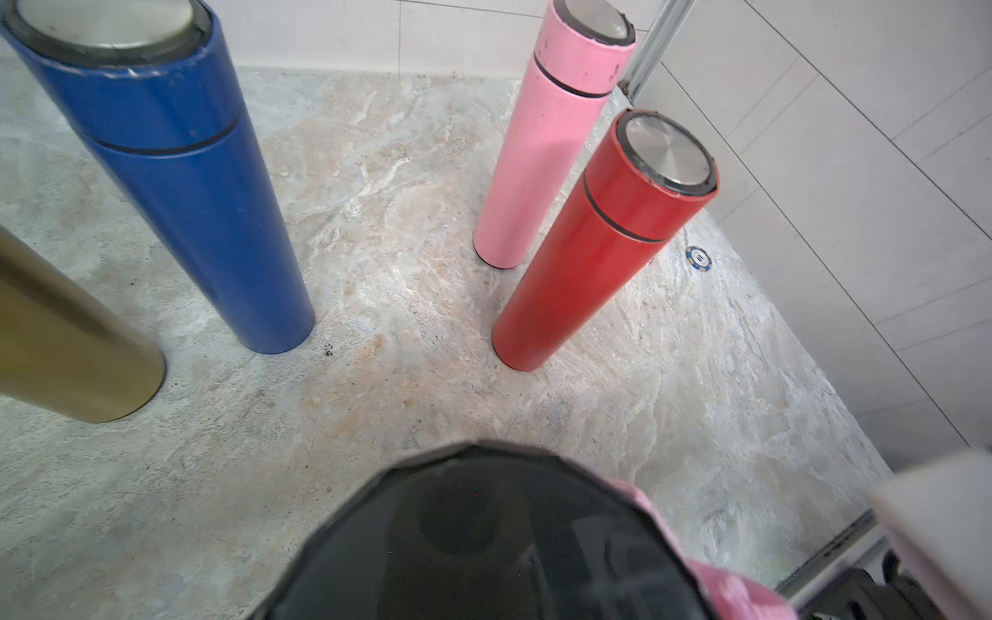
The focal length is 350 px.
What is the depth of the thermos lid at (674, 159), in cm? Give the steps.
True size ≈ 5.7 cm
Opposite edges: (622, 118), (712, 189)
Size in the image = √((712 − 622)² + (189 − 118)²) = 115 px
Distance from the camera = focal length × true size / size in the image = 350 × 5.7 / 115 = 17.3 cm
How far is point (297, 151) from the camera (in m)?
0.400
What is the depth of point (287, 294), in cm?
25.2
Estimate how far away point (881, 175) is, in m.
0.420
